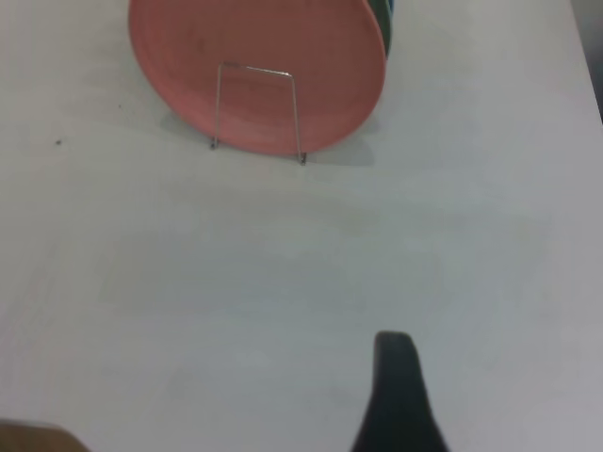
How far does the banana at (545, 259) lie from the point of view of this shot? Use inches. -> I can't tell, because I don't see any banana.
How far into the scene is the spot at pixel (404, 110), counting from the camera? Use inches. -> 22.4 in
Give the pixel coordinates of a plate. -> (284, 47)
